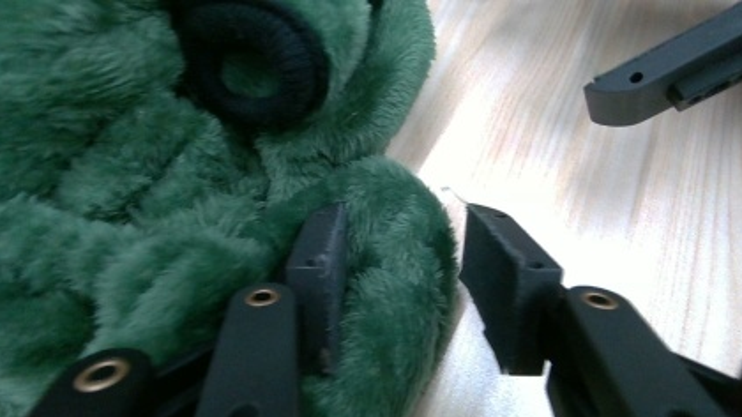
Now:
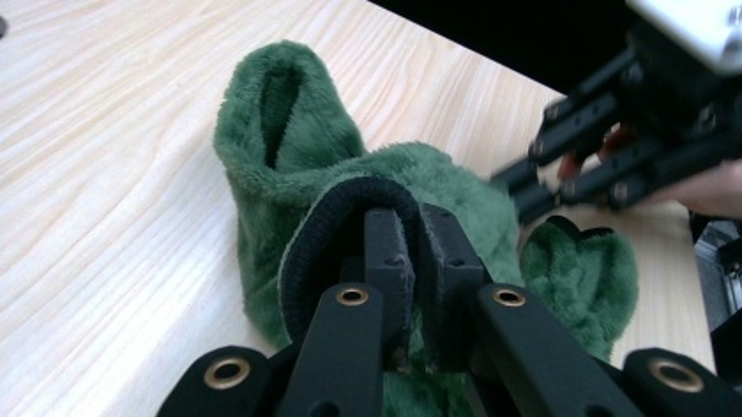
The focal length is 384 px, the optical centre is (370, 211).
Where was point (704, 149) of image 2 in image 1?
moved
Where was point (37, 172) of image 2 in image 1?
out of view
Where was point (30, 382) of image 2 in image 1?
out of view
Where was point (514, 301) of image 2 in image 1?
on the gripper
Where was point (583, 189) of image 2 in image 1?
moved
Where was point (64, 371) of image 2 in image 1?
out of view
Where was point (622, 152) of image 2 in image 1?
moved
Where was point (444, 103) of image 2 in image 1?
out of view
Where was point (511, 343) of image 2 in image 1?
on the gripper
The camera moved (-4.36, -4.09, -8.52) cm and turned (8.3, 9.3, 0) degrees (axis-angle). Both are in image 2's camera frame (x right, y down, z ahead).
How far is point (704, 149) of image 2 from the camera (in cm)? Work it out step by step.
Same point in image 1: it moved, so can't triangulate
Estimated depth ≈ 17.0 cm
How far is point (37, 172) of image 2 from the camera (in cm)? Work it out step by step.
Same point in image 1: out of view, so can't triangulate
Estimated depth ≈ 19.8 cm
